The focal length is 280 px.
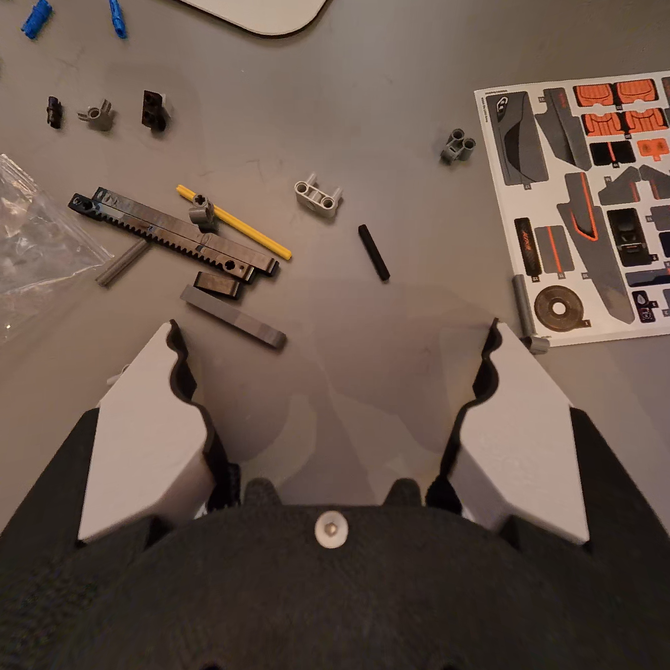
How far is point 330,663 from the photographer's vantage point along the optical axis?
36 mm

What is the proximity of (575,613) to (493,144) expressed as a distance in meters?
0.194

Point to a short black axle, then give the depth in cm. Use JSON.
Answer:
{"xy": [373, 252], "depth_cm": 14.4}

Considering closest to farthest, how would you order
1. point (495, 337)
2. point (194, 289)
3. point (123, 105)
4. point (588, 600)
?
point (588, 600)
point (495, 337)
point (194, 289)
point (123, 105)

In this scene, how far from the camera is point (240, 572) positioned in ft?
0.145

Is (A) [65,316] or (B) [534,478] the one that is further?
(A) [65,316]

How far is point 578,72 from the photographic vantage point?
164mm

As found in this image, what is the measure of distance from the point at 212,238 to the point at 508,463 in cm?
15.0

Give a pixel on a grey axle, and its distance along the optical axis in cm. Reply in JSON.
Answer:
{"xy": [523, 312], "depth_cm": 14.0}

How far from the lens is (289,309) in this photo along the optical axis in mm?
143

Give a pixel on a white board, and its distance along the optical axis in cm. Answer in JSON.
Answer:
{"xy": [253, 14], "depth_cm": 16.7}

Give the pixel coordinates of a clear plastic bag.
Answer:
(29, 235)

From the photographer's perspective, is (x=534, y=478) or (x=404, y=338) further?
(x=404, y=338)

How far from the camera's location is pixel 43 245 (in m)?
0.146

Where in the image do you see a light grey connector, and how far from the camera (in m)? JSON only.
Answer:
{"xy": [319, 195], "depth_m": 0.146}

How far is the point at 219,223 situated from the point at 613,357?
0.212 meters

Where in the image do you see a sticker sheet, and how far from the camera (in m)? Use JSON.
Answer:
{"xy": [580, 217], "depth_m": 0.150}

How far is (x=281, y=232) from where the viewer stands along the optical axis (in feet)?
0.491

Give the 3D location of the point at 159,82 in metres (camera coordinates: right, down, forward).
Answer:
(-0.102, -0.147, 0.163)

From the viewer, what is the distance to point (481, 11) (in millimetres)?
171

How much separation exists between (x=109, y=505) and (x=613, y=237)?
0.229 m

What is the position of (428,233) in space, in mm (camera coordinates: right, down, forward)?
(50, -54, 149)

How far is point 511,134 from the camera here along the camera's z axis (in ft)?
0.518
